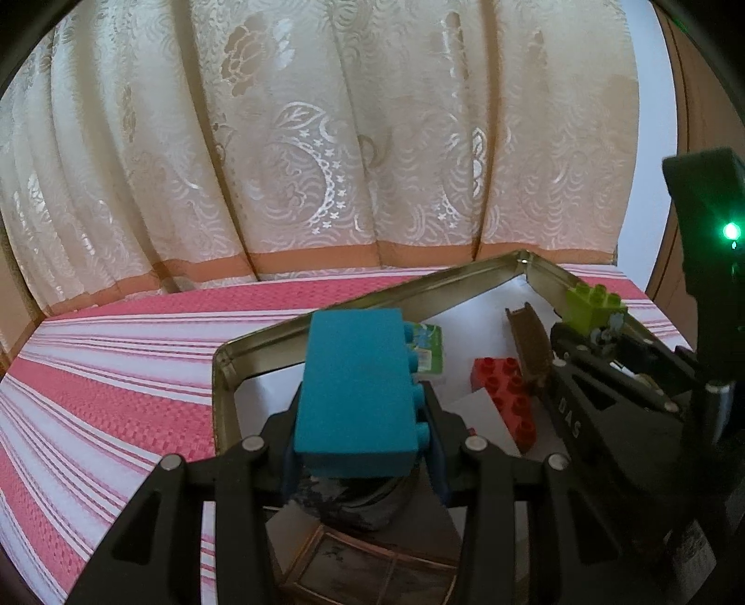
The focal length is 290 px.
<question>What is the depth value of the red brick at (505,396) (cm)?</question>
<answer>14.8 cm</answer>
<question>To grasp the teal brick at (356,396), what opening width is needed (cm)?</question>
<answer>4.2 cm</answer>
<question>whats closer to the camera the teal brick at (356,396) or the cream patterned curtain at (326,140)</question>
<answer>the teal brick</answer>
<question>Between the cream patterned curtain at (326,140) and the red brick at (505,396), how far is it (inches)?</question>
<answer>10.1 in</answer>
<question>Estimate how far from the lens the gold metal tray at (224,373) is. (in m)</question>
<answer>0.165 m</answer>
